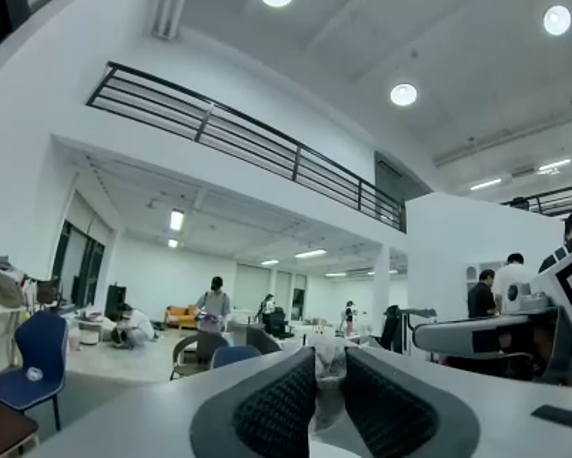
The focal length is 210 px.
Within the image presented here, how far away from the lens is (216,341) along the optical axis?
7.546ft

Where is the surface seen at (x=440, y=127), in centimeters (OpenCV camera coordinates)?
(496.1, -353.0, 570.7)

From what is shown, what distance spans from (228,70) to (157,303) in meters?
7.631

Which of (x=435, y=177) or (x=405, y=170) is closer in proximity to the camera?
(x=405, y=170)

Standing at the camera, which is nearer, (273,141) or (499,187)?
(273,141)

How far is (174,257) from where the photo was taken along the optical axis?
7.925 meters

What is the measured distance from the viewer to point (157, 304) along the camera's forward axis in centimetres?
737.6

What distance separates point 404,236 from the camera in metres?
5.158

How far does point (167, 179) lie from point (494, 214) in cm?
639.9

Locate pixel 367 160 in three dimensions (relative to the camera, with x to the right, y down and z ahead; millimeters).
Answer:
(2202, -1947, 5581)

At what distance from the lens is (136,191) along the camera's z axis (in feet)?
13.502

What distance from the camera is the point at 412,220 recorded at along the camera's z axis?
514.2cm

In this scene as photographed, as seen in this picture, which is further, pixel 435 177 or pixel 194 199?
pixel 435 177

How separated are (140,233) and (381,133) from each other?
8381 mm

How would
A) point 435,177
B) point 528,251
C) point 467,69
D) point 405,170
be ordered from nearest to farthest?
point 528,251
point 467,69
point 405,170
point 435,177

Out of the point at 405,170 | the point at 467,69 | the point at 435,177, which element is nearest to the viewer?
the point at 467,69

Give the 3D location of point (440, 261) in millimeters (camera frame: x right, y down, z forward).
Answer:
(3475, 728, 4069)

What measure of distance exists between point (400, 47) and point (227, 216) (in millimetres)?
5627

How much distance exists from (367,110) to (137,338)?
8.166 metres

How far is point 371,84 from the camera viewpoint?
509.3 centimetres

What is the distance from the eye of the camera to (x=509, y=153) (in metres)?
5.338

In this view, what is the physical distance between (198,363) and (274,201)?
245.1cm

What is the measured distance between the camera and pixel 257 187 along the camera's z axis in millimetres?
3349
